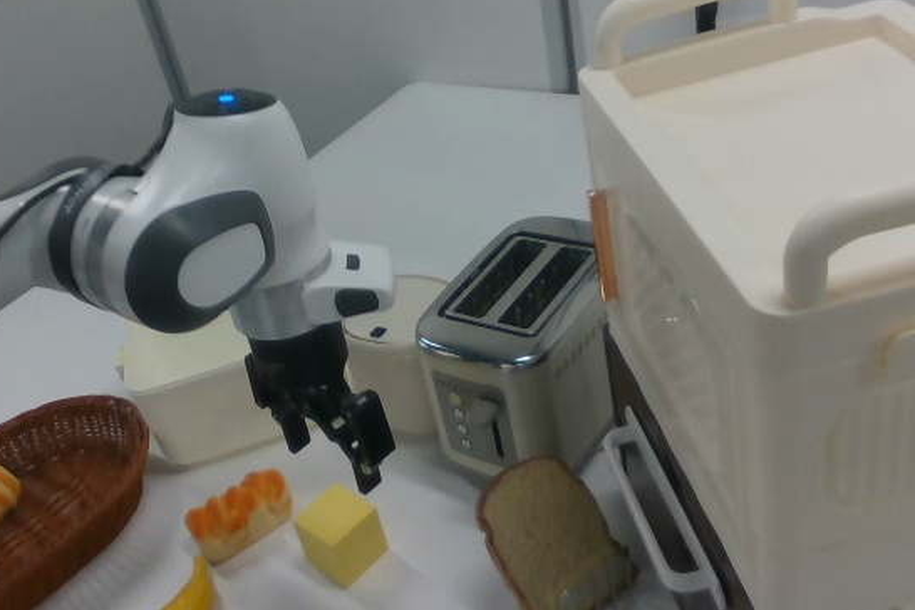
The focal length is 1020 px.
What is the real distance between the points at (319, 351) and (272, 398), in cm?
13.3
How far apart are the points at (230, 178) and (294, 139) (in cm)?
6.0
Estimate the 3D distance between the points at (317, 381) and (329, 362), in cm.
1.7
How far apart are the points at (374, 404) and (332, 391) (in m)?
0.035
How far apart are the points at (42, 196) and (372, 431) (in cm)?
30.1
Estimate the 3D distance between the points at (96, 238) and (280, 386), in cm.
20.3
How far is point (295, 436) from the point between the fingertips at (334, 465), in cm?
4.5
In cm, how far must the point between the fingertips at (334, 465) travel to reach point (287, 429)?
5.2
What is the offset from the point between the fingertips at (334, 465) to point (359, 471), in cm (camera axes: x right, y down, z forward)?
2.3, -0.4, -5.2
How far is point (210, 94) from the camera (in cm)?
70.4
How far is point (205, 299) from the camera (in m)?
0.659
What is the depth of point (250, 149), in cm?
67.6
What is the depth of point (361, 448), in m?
0.796
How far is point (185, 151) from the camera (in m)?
0.665
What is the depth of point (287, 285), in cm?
73.0
